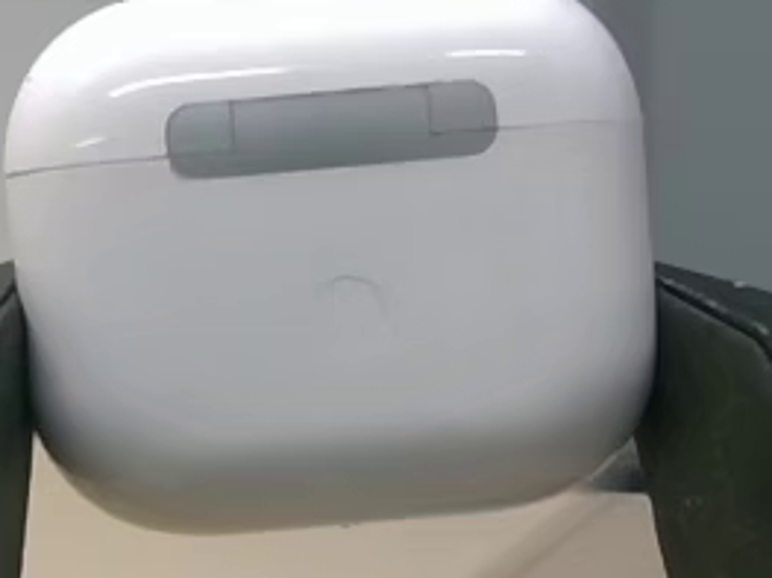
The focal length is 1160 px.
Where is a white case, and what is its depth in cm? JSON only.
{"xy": [330, 215], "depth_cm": 8.8}
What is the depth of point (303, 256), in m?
0.088
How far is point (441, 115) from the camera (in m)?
0.088
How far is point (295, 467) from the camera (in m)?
0.090
